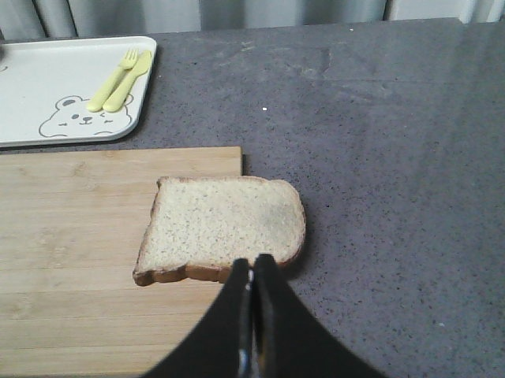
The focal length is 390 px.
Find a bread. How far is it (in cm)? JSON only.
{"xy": [209, 220], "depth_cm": 33.8}
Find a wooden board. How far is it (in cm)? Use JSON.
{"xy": [76, 315], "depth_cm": 29.8}
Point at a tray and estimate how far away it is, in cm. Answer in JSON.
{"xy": [50, 78], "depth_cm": 58.1}
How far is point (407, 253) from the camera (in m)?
0.343
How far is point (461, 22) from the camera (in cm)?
66.6
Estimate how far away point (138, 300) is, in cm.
30.5
